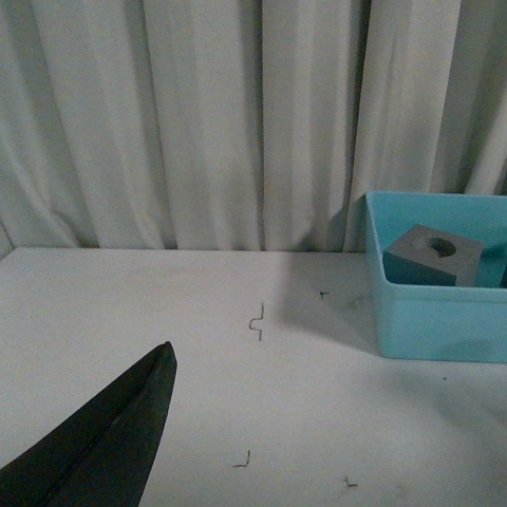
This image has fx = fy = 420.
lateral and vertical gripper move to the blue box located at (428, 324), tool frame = right 0.123 meters, then down 0.204 meters
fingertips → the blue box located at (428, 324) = 0.355 meters
